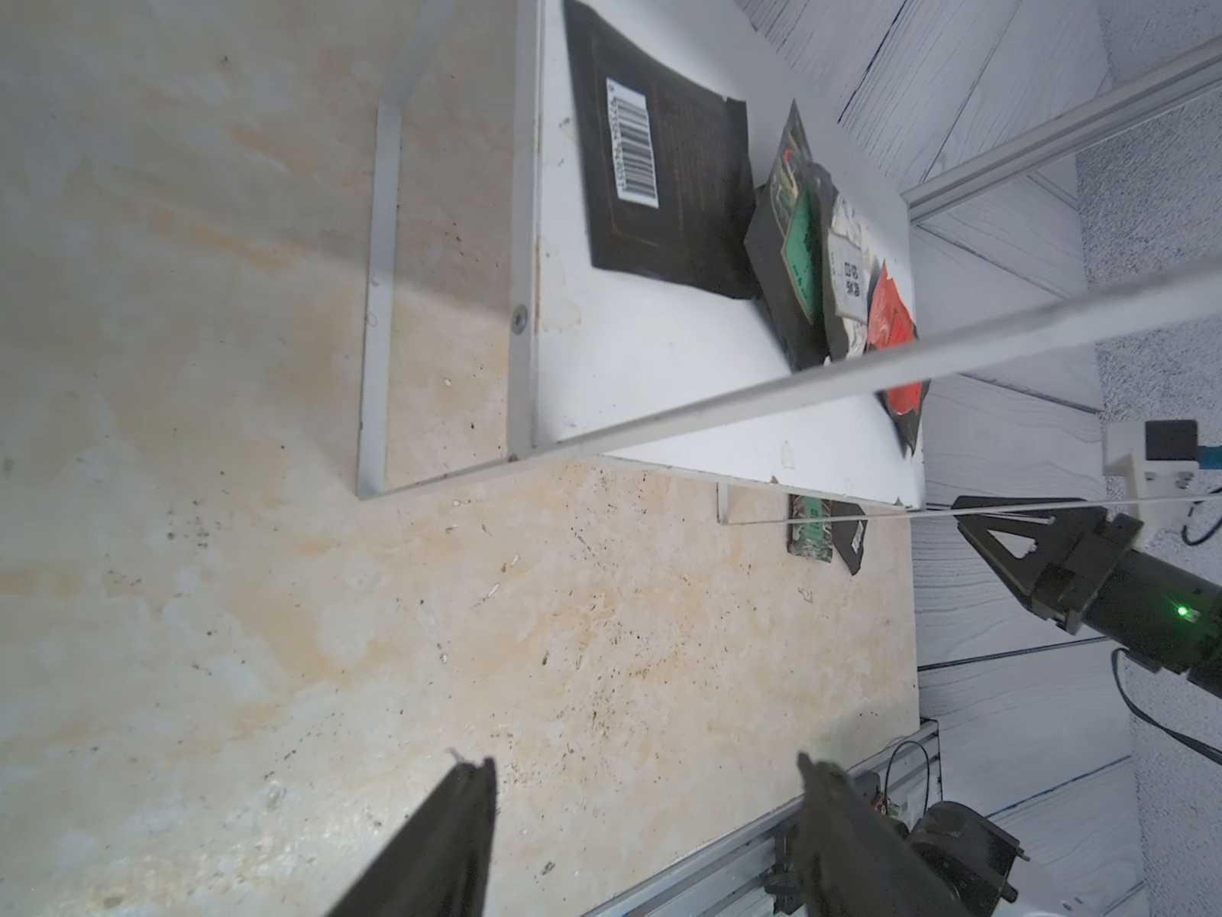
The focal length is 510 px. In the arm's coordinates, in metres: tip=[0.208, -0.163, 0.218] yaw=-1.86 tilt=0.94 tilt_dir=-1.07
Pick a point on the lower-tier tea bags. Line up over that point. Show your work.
Lower-tier tea bags: pixel (670, 199)
Spot straight below the gripper: (330, 649)
Gap right in the image: about 0.053 m
Gap up in the image: about 0.154 m
Image right, in the arm's axes = (cos(yaw), sin(yaw)) = (cos(-1.86), sin(-1.86)) = (-0.285, -0.958)
Image up, in the arm's axes = (-sin(yaw), cos(yaw)) = (0.958, -0.285)
Move = gap right * image right + gap up * image up = 0.053 * (-0.285, -0.958) + 0.154 * (0.958, -0.285) = (0.132, -0.095) m
New position = tip + move = (0.208, -0.163) + (0.132, -0.095) = (0.340, -0.258) m
Distance to move = sqrt(0.132^2 + (-0.095)^2) = 0.163 m
Lined up to begin with (within 0.02 m)? 0.163 >= 0.02, so no
